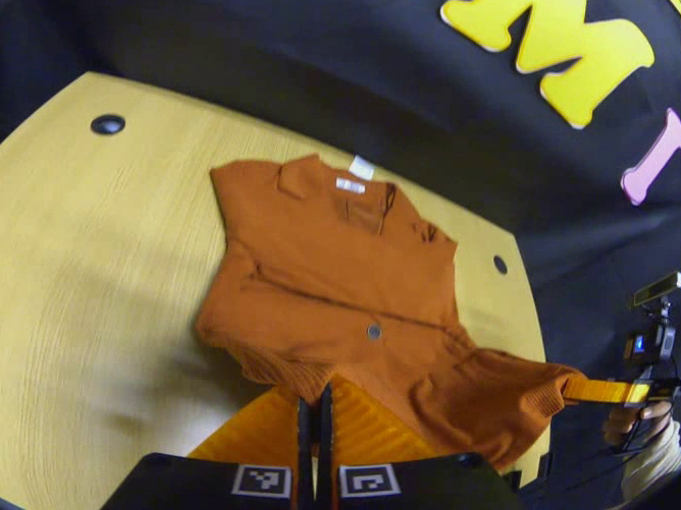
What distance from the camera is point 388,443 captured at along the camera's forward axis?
0.088 metres

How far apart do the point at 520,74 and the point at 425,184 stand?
31.4 cm

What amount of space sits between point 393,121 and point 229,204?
0.943 feet

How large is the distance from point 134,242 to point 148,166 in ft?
0.428

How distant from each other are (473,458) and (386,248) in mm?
422

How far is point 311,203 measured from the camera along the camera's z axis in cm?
45.2

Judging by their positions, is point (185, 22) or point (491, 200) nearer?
point (185, 22)

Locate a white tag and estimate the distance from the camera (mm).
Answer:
(362,168), 569 mm

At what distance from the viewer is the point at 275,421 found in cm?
10.0

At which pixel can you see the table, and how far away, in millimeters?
[56, 283], 239 millimeters

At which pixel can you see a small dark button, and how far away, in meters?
(373,331), 0.401 meters

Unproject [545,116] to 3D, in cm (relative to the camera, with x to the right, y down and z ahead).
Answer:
(33.7, -24.9, 40.5)

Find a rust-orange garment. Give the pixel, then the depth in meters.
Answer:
[341,283], 0.410 meters

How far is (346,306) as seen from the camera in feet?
1.313

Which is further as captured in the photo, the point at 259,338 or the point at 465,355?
the point at 465,355

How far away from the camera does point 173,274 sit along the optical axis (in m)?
0.324

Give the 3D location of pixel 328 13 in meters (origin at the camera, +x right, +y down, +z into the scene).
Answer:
(-0.007, -0.331, 0.291)

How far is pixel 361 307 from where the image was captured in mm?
409

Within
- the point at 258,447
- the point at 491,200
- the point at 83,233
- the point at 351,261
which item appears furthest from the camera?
the point at 491,200

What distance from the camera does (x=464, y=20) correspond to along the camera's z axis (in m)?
0.282

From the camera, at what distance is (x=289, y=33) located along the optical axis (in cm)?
32.1
